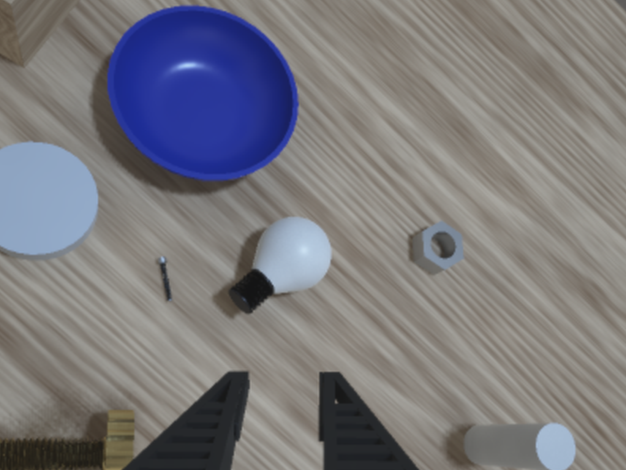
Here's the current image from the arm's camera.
Out of the nut at [448, 242] and the cap at [33, 200], the one further from the camera is the nut.
The distance from the camera to the point at [606, 109] is 18 inches.
Out of the point at [293, 10] and the bulb at [283, 263], the one further from the camera is the point at [293, 10].
From where the picture was taken, the point at [222, 236] is about 14 inches away.
From where the picture was taken, the cylinder at [520, 447] is about 12 inches away.
The distance between the lens and the point at [433, 323] is 14 inches.
The depth of the point at [266, 303] is 13 inches.
